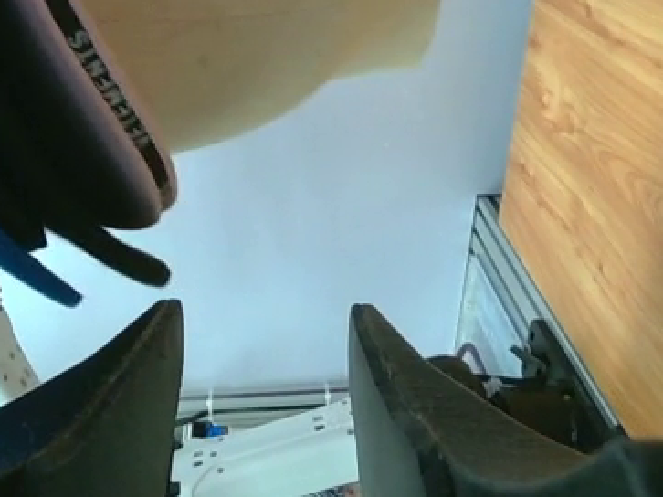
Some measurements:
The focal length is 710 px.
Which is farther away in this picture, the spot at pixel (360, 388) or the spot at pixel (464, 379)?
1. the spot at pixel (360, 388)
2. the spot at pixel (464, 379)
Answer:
2.
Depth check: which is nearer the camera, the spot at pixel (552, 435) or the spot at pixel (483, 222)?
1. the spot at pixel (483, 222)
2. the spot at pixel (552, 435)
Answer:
2.
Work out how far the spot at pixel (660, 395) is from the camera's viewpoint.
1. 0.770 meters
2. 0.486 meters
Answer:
2.
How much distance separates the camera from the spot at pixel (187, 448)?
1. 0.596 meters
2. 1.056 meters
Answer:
1.
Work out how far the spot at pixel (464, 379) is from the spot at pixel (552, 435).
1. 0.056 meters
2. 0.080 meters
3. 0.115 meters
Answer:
2.
